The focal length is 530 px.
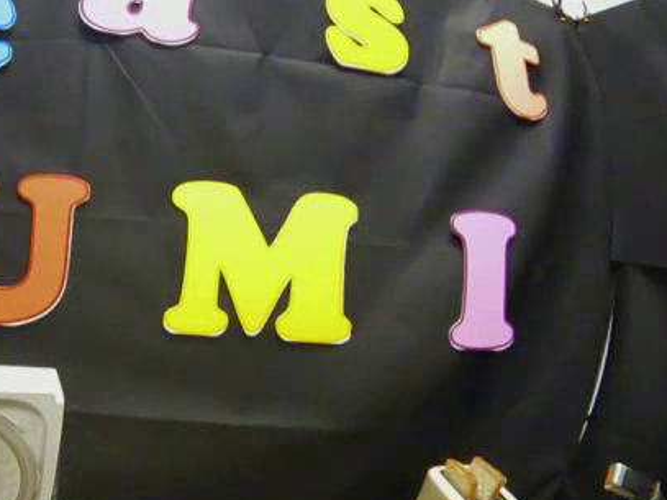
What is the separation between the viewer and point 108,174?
2.582 ft

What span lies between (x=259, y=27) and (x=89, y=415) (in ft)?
2.745

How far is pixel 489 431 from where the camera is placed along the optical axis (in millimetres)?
975

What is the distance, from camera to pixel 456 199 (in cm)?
98.8

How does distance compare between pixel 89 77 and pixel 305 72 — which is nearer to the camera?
pixel 89 77

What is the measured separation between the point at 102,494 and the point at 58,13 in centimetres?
98.3

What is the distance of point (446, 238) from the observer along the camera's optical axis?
977 millimetres

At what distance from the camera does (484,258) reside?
97.9cm

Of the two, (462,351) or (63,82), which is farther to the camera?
(462,351)

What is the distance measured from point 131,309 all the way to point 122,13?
0.601 m

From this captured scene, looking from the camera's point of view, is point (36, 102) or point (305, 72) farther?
point (305, 72)

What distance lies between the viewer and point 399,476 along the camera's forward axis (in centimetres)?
94.2

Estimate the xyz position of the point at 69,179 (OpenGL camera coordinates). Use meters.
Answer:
(-0.416, 0.138, -0.762)

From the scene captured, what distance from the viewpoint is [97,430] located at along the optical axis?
2.406ft

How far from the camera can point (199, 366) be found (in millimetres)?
814

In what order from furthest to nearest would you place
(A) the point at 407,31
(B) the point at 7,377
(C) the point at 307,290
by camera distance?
(A) the point at 407,31
(C) the point at 307,290
(B) the point at 7,377

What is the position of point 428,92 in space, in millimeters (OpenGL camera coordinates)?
(219, 337, -995)

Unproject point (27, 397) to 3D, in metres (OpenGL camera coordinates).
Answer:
(-0.213, -0.122, -0.312)

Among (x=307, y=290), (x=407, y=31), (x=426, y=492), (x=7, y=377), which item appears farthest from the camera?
(x=407, y=31)

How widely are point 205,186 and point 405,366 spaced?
501 mm

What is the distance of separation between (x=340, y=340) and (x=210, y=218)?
1.059ft

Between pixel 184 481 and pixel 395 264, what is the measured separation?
1.844 feet

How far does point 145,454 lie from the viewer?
2.497 ft
